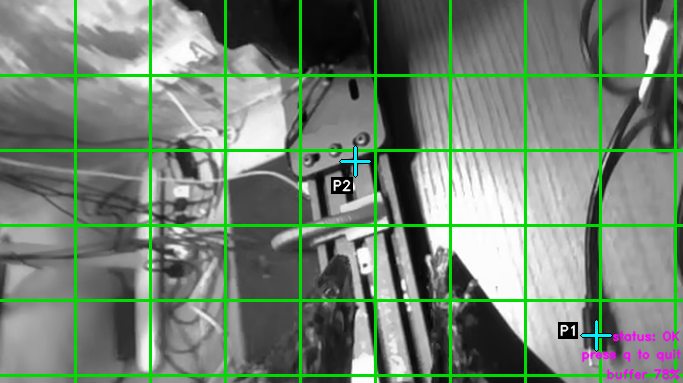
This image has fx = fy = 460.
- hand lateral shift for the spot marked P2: left 1.7 cm
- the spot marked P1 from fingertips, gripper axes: right 10.3 cm, down 10.9 cm, forward 8.8 cm
